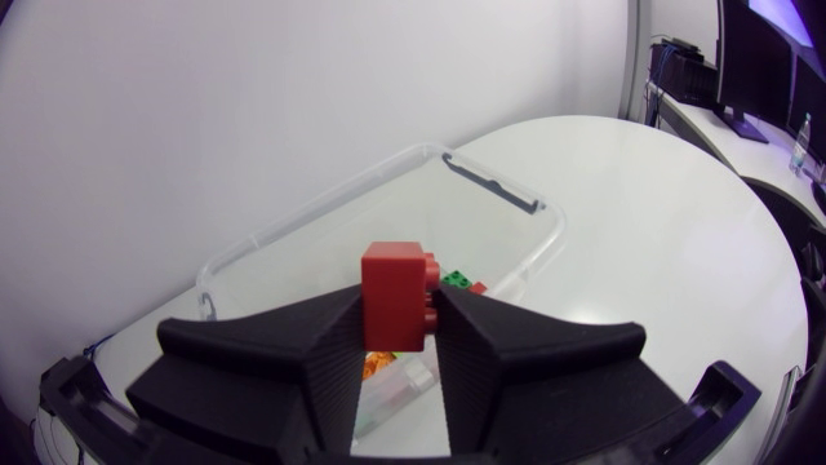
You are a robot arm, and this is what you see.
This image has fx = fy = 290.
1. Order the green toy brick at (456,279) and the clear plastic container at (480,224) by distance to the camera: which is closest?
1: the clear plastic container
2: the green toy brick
1
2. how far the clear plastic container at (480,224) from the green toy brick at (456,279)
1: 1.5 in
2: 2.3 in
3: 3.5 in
3
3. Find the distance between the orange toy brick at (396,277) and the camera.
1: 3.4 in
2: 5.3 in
1
